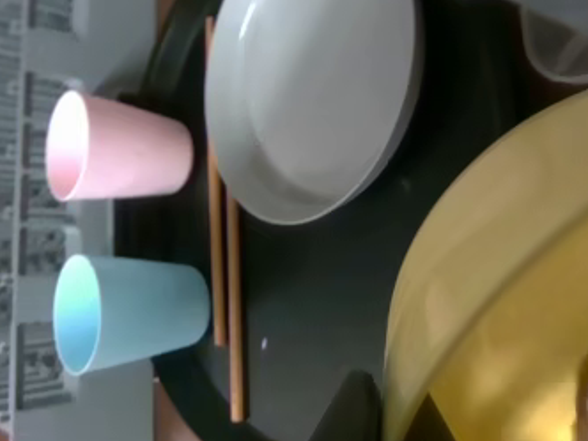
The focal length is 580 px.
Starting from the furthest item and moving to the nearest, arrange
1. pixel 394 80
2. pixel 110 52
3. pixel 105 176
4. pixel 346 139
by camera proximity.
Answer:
pixel 110 52, pixel 105 176, pixel 346 139, pixel 394 80

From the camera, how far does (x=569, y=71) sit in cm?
22.0

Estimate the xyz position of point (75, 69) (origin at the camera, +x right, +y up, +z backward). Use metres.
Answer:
(-0.173, 0.122, -0.486)

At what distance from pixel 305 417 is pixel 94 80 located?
0.32m

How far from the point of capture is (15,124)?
61.6cm

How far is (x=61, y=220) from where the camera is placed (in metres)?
0.48

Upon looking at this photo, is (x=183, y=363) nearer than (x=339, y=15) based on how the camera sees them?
No

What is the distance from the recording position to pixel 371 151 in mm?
310

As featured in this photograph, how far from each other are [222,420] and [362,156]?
0.21 metres

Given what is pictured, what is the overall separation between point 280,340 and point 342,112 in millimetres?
147

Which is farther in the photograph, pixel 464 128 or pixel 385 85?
pixel 385 85

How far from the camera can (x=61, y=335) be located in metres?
0.42

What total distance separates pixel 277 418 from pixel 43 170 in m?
0.26

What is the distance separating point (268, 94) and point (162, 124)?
9.6 centimetres

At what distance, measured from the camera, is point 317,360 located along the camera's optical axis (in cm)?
34.2

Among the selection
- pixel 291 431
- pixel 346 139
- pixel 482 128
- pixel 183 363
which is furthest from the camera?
pixel 183 363

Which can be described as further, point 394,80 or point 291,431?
point 291,431

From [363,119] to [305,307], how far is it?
118mm

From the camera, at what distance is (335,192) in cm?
32.9

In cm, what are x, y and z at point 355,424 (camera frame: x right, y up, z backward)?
(0.8, -2.6, -7.4)

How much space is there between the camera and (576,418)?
13.5 cm

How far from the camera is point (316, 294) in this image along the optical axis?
0.34 m

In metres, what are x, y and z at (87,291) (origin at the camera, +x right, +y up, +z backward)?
(-0.136, -0.047, -0.415)
